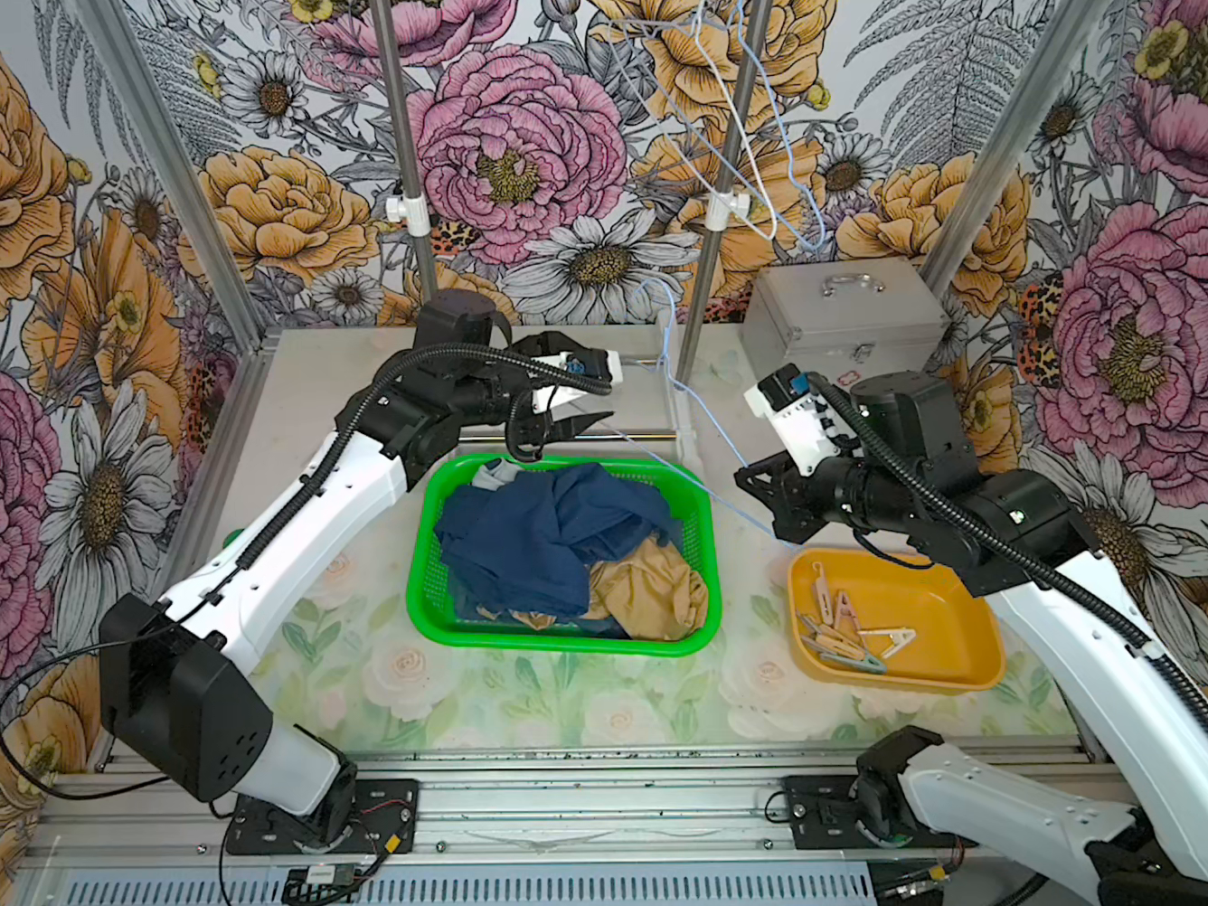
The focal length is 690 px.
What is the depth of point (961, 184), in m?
1.061
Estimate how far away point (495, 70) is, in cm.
92.4
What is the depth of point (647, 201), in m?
1.075
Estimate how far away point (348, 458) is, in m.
0.520
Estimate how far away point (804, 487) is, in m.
0.597
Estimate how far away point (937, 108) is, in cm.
96.7
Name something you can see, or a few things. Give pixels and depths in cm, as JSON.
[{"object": "metal clothes rack", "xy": [728, 210], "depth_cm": 81.6}]
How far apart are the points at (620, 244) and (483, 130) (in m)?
0.292
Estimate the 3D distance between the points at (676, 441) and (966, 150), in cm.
60.5
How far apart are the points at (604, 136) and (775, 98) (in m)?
0.241
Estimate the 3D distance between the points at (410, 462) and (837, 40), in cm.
78.5
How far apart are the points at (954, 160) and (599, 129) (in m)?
0.535
